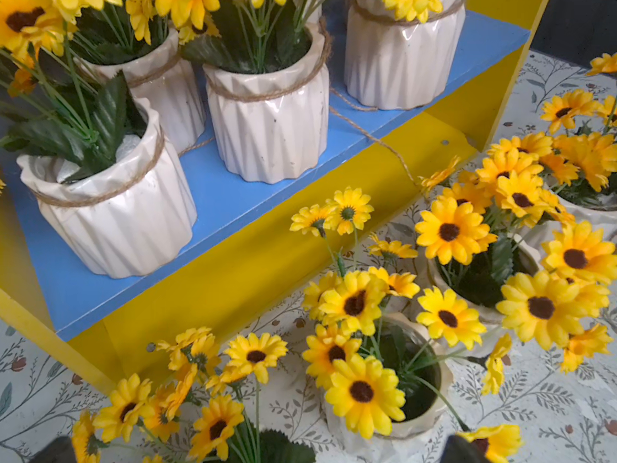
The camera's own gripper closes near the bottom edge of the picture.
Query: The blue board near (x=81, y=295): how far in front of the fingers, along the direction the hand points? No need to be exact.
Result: 146 mm.
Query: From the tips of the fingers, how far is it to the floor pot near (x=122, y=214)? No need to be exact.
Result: 153 mm.
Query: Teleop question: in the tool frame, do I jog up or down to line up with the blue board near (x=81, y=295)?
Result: Down.
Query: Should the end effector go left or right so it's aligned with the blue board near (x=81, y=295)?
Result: Left.
